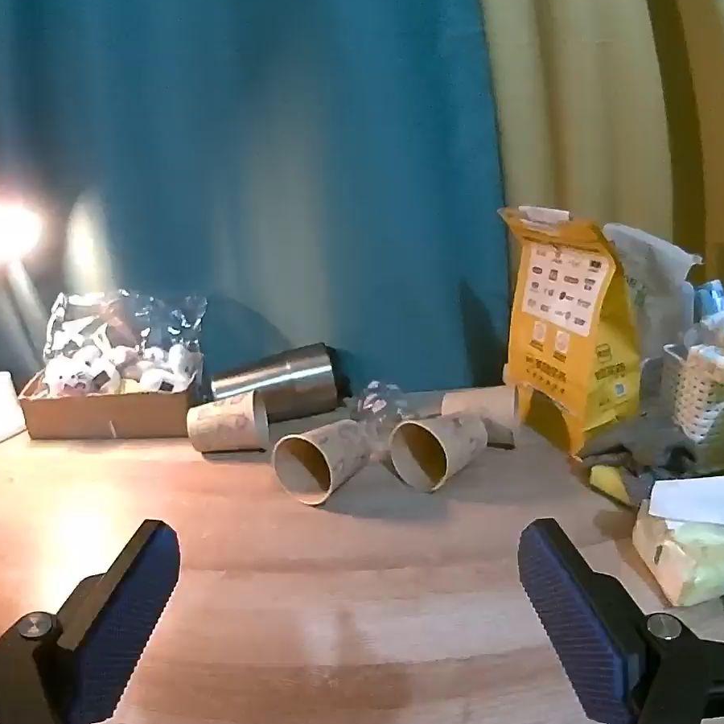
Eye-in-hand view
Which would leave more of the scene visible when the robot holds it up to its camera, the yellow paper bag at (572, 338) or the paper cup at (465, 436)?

the paper cup

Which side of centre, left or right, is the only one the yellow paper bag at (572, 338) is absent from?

left

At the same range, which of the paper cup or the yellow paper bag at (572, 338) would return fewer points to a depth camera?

the paper cup

